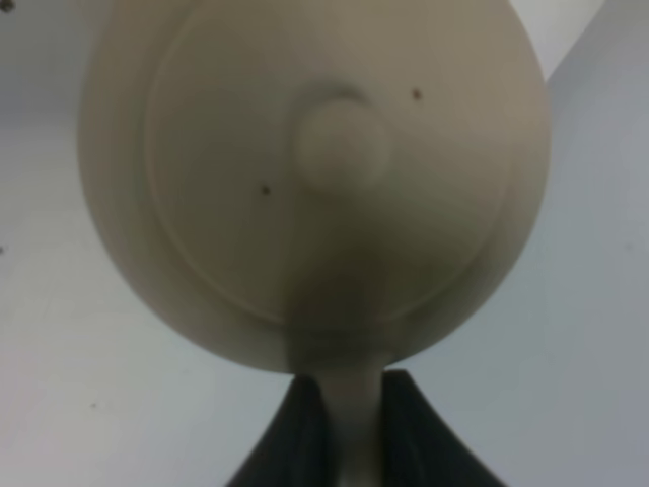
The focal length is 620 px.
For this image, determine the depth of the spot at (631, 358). Close to 0.51 m.
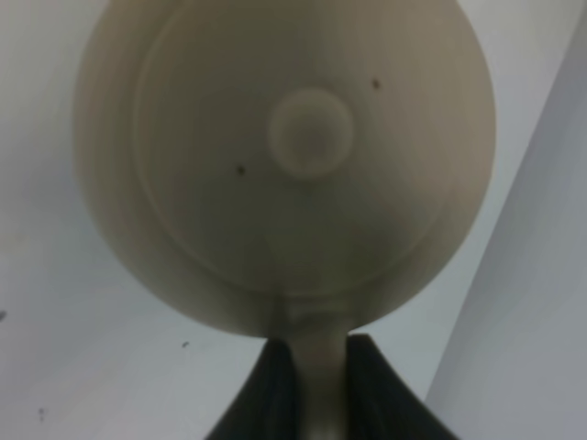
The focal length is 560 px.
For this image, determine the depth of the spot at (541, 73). Close to 0.35 m.
